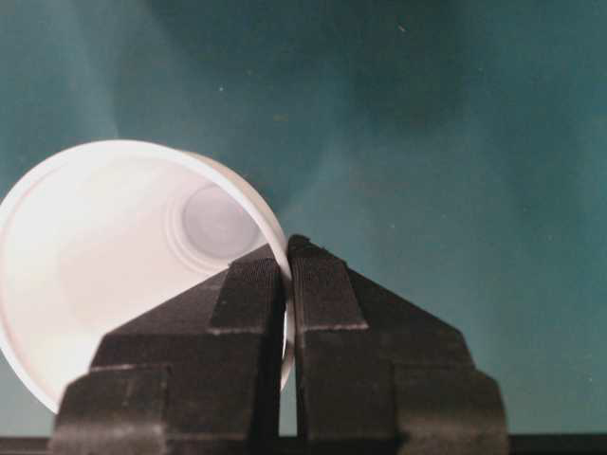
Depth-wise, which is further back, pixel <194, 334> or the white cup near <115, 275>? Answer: The white cup near <115, 275>, by depth.
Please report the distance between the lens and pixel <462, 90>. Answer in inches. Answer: Pixel <462, 90> sits about 8.6 inches away.
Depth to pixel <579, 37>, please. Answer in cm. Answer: Pixel <579, 37> sits about 21.7 centimetres away.
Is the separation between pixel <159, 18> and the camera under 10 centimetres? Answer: no
